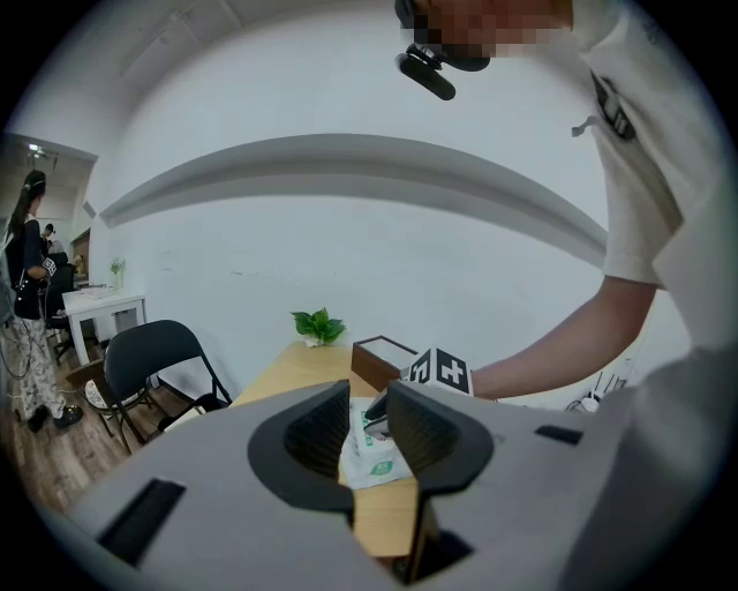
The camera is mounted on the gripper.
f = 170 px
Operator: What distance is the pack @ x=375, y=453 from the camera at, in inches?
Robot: It's roughly 9 in from the lens.
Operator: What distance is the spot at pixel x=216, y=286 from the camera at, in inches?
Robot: It's roughly 27 in from the lens.
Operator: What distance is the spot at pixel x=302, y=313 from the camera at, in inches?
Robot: It's roughly 27 in from the lens.
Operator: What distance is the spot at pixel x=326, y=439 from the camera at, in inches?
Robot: It's roughly 3 in from the lens.
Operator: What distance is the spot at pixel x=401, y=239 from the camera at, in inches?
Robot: It's roughly 25 in from the lens.
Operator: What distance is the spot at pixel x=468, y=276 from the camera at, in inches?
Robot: It's roughly 26 in from the lens.
